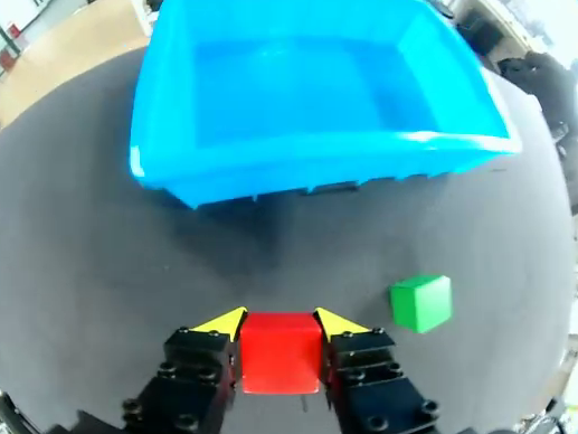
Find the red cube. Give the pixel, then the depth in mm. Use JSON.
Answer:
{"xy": [280, 352], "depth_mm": 81}

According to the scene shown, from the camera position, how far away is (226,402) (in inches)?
2.31

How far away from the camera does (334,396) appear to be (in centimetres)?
6.0

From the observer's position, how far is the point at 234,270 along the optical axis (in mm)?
134

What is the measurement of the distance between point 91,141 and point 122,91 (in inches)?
2.10

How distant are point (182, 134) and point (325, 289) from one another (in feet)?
0.405

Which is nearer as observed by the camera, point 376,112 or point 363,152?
point 363,152

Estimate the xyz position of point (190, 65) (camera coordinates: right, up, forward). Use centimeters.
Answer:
(-7.2, 11.5, 13.9)

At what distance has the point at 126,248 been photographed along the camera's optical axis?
12.7cm

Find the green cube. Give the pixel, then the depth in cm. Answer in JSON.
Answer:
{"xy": [423, 301], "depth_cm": 11.5}

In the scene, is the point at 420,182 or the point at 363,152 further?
the point at 420,182

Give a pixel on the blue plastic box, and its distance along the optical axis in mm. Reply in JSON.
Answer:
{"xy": [181, 162], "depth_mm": 70}

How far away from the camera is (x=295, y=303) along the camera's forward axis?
134mm

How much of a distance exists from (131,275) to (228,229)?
74 mm

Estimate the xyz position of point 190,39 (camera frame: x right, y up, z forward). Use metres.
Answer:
(-0.077, 0.143, 0.137)

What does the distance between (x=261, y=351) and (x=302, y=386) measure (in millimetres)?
24

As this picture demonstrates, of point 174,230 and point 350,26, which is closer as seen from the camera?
point 174,230

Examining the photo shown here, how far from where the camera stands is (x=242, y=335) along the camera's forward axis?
8.2cm

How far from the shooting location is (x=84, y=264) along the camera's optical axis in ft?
0.391

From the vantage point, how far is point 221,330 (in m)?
0.083
